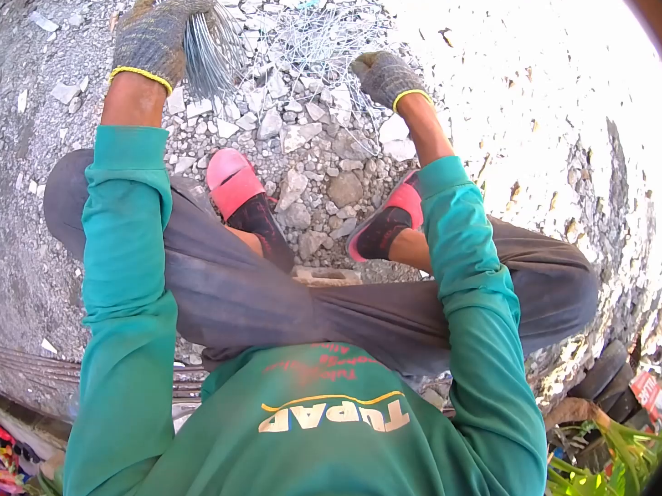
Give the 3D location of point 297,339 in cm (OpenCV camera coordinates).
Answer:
(-4.2, 12.0, 35.5)

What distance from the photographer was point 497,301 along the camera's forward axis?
28.2 centimetres

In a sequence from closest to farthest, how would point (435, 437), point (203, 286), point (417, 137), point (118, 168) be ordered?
1. point (118, 168)
2. point (435, 437)
3. point (203, 286)
4. point (417, 137)

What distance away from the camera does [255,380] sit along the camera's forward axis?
275mm

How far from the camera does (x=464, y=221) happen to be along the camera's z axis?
31.4cm

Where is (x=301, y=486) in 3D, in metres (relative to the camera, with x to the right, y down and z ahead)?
(-0.011, 0.161, 0.139)

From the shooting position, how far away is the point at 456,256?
325 millimetres

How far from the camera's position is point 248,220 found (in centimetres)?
57.7

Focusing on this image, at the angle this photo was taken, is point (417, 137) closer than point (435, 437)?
No

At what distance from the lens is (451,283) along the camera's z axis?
338mm

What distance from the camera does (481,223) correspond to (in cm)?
31.5

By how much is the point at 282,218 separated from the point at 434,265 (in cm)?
39.1

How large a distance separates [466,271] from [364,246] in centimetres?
33.9

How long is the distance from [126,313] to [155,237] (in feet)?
0.271

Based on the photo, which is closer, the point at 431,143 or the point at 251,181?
the point at 431,143

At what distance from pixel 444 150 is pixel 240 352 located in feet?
1.290

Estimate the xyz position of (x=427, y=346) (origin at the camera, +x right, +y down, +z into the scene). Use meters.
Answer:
(0.140, 0.134, 0.362)

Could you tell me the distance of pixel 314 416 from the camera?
0.217 m

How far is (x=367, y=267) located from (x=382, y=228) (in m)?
0.158

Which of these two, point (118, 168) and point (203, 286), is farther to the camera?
point (203, 286)

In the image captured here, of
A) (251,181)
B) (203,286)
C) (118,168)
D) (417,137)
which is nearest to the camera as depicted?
(118,168)

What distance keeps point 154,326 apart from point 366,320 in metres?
0.261

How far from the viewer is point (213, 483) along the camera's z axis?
0.135m
